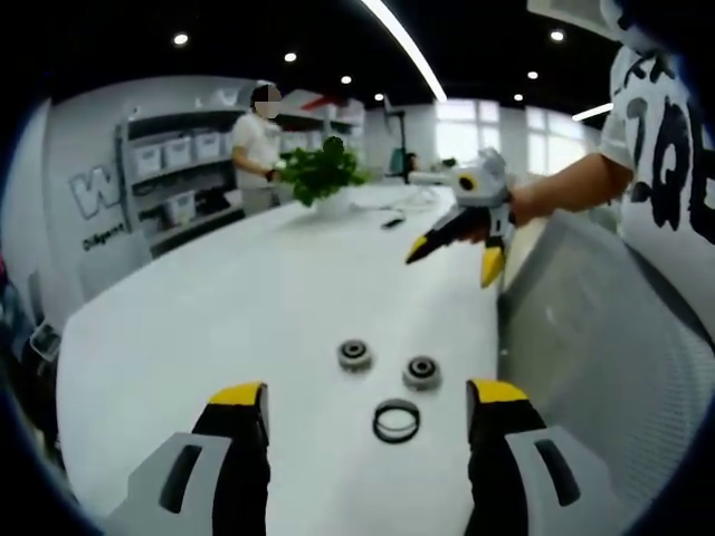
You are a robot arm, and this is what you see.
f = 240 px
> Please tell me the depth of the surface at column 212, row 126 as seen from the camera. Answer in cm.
Roughly 191.1 cm.
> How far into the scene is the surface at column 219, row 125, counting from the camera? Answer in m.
Roughly 1.971 m.
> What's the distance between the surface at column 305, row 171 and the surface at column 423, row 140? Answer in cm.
Roughly 430.0 cm.
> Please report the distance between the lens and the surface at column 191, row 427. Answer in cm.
Roughly 17.5 cm.
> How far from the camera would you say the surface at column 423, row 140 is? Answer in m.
Roughly 4.131 m.
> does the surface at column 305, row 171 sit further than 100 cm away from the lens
No.
